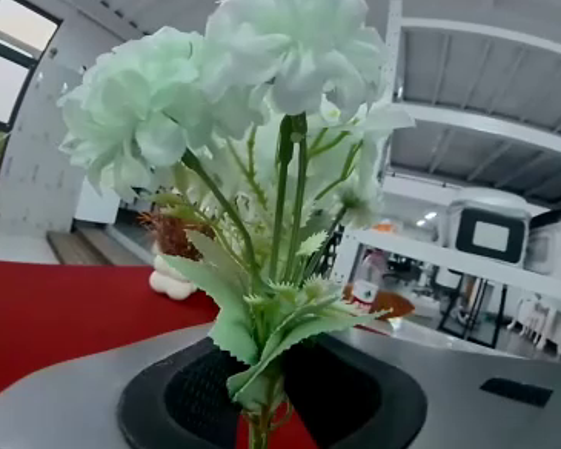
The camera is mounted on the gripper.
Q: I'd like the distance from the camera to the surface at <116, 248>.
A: I'd estimate 205.4 cm.
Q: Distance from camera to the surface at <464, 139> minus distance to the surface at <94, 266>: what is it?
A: 28.1 cm.
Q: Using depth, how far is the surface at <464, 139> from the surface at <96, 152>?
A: About 100.5 cm.
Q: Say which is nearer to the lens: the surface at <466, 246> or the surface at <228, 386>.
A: The surface at <228, 386>, by the look of it.
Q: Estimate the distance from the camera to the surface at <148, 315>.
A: Close to 34.0 cm.
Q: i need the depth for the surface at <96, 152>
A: It's about 7.6 cm away.
